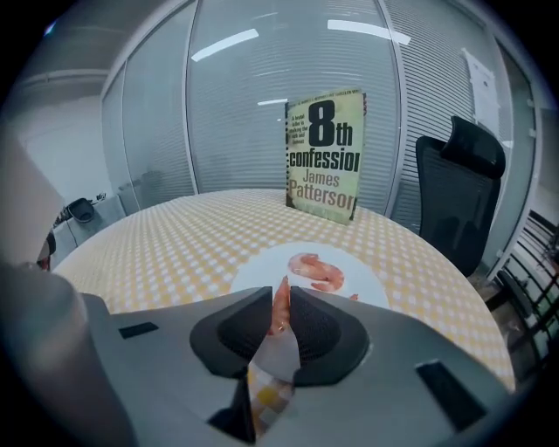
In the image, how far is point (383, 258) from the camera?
156 mm

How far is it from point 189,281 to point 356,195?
288 mm

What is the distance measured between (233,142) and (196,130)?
27.0 centimetres

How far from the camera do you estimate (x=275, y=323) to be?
0.097 metres

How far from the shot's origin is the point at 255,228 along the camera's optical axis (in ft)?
0.810

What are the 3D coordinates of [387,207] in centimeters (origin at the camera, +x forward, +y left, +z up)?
(53.3, -50.9, 6.9)

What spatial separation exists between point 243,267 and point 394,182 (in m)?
0.684

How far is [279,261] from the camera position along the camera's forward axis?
0.515 feet

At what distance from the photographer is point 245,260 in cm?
16.9

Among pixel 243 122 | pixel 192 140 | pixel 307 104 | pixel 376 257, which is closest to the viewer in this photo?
pixel 376 257

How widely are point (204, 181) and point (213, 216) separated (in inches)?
21.78

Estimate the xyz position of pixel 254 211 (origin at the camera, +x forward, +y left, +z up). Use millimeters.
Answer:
(320, 66, 25)

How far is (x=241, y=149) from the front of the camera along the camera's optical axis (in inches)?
22.93

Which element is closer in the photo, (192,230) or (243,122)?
(192,230)

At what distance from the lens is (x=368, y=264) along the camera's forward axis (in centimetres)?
14.9

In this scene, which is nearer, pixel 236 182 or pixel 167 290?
pixel 167 290

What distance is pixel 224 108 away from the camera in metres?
0.498

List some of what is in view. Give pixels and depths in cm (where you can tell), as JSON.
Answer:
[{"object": "pink shrimp", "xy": [279, 302], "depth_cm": 10.3}, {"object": "black chair", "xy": [458, 188]}, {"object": "book", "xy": [324, 154], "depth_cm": 22.9}]
